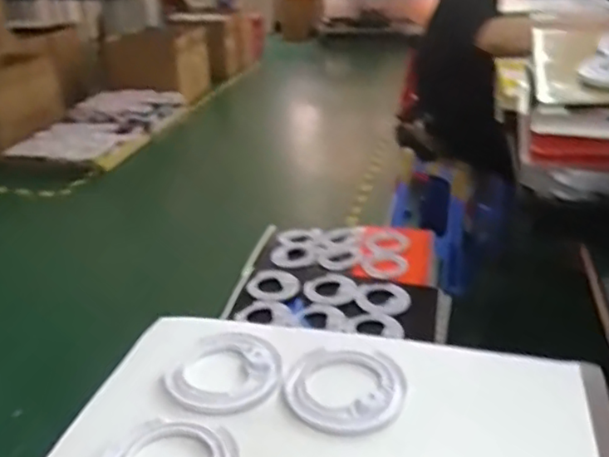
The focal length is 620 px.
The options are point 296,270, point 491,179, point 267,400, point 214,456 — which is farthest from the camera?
point 491,179

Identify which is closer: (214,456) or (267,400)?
(214,456)

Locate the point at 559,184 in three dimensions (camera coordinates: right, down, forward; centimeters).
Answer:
(37.9, -6.6, 92.7)

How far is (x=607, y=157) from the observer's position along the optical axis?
33.91 inches

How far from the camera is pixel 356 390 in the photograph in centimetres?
71.1

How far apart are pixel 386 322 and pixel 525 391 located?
0.771m

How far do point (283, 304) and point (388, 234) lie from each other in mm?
498

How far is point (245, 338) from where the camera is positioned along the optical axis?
29.89 inches

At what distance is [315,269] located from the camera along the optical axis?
6.095 feet

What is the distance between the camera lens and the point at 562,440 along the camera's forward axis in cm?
72.1

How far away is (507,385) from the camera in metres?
0.757

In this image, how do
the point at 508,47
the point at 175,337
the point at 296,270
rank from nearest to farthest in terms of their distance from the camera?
the point at 175,337, the point at 508,47, the point at 296,270

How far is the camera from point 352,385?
713 mm

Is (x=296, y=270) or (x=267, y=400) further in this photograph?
(x=296, y=270)

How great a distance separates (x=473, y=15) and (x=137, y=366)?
1534 mm

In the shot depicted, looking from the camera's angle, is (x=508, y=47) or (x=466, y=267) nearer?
(x=508, y=47)

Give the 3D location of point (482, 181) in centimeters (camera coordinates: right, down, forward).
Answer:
(59.6, -15.7, 209.1)

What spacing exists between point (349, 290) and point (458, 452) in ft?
2.920

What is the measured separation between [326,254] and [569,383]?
1220 mm

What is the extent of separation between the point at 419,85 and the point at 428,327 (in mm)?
809

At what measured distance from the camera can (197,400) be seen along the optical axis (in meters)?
0.694

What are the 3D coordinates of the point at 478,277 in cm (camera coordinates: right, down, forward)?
(61.1, 17.4, 219.3)

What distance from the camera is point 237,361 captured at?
747 mm
